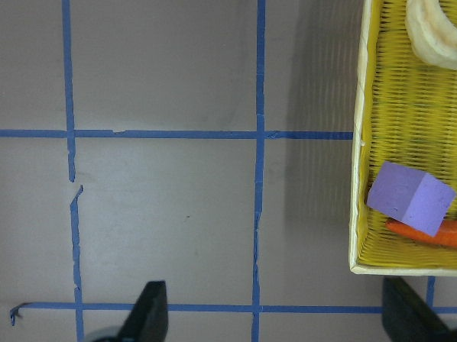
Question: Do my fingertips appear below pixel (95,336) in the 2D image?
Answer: No.

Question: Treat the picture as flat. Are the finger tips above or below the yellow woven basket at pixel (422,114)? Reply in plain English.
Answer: In the picture, the finger tips are below the yellow woven basket at pixel (422,114).

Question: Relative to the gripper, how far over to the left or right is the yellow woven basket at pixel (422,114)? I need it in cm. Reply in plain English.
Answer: From here, 21cm to the right.

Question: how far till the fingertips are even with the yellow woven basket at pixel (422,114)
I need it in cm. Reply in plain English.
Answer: Roughly 30cm ahead of the tips.

